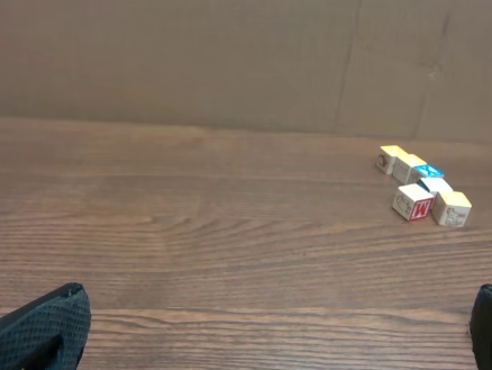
my fingertips and the white block at column 452, row 206: how far apart? Give it in centimetres. Leave out the unit. Answer: 37.5
am i left of the pale block at column 412, row 202
Yes or no? Answer: Yes
Estimate the distance from the camera to the pale block at column 412, row 202. Give it in centimetres. Leave out the unit. Answer: 41.8
